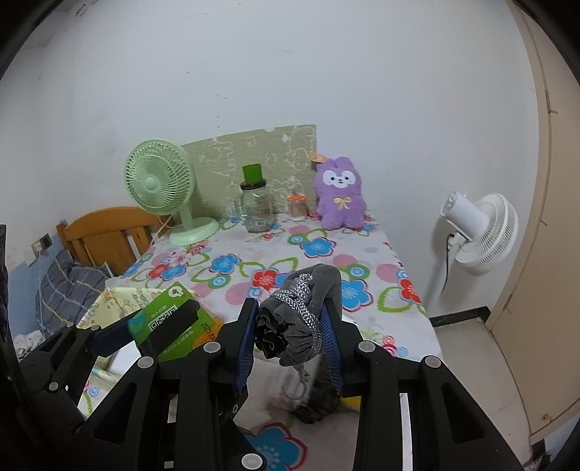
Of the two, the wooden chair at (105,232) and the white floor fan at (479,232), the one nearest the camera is the white floor fan.
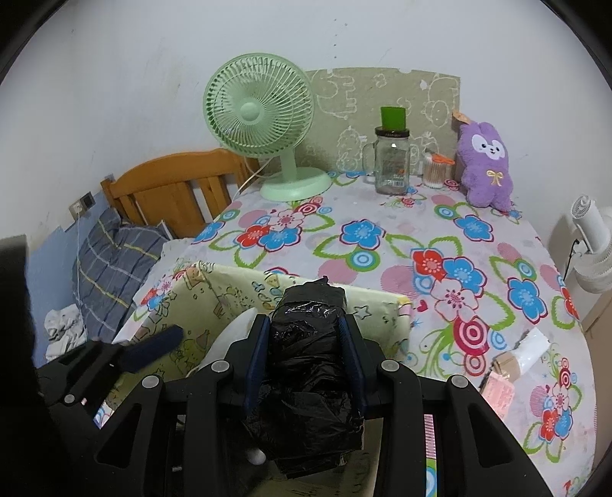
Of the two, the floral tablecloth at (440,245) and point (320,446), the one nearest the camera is point (320,446).
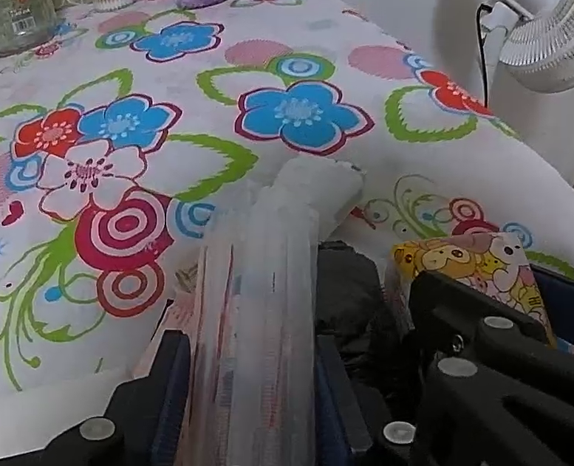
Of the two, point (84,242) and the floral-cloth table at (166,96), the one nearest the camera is point (84,242).
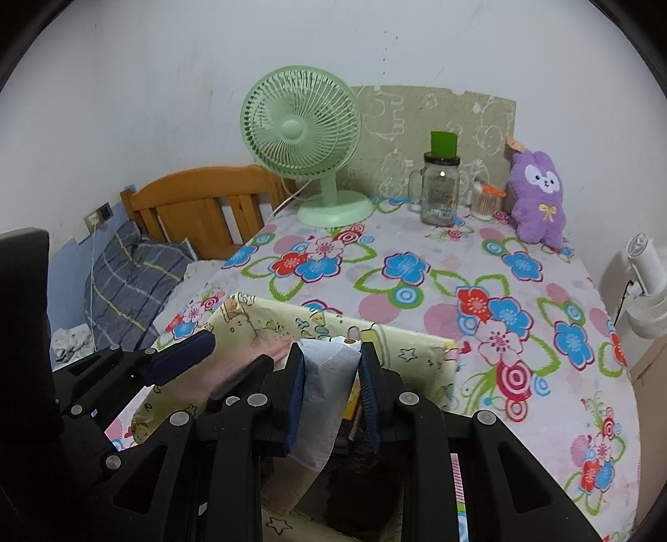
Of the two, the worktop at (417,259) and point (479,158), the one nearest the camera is the worktop at (417,259).
